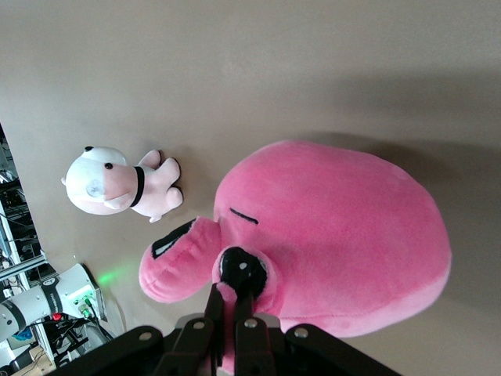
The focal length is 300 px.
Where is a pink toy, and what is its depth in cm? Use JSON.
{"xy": [322, 230], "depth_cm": 18.3}
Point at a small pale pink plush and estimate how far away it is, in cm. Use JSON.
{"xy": [103, 184], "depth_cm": 45.6}
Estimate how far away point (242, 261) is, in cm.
14.9
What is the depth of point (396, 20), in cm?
27.0
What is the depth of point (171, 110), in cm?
52.4
